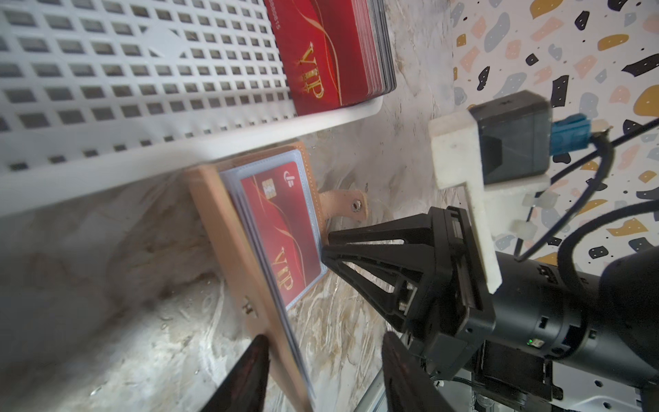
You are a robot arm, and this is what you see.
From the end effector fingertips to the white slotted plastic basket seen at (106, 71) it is 138 mm.
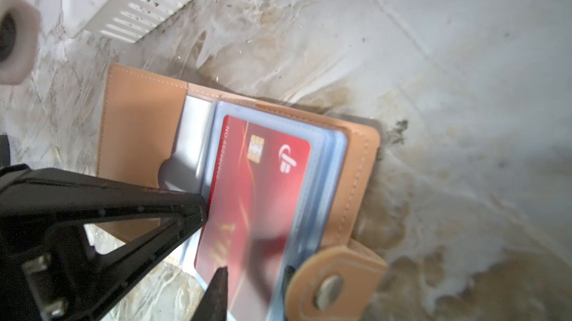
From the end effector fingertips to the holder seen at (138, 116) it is 113 mm.
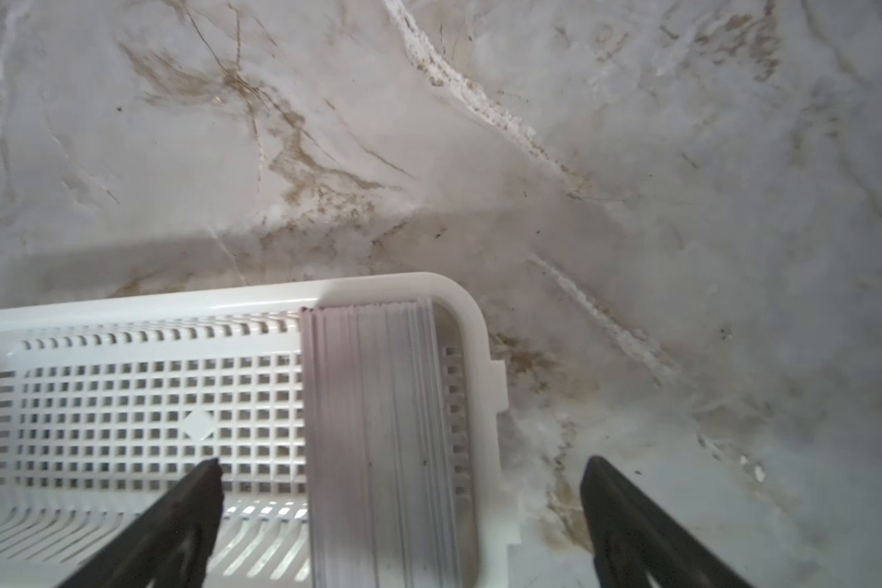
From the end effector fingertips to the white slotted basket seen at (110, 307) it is 134 mm.
